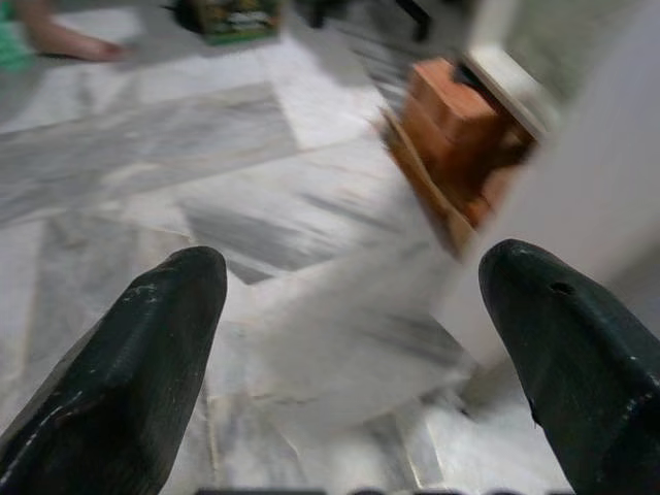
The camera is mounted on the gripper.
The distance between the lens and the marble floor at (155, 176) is 37.3 in.
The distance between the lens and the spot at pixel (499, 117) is 34.0 in.
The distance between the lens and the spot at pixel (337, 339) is 31.0 in.
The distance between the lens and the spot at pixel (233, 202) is 36.3 in.
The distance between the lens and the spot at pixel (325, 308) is 32.1 in.
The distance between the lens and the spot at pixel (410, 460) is 26.6 in.
